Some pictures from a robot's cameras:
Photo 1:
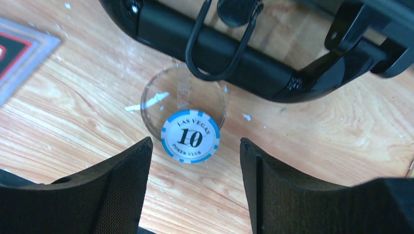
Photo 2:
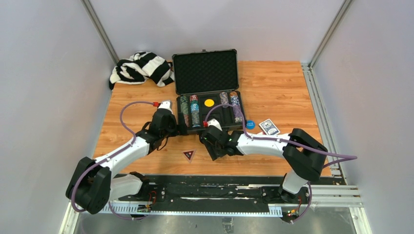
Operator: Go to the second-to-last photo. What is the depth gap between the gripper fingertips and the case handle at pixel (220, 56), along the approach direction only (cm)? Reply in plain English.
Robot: The case handle at pixel (220, 56) is 1.6 centimetres ahead.
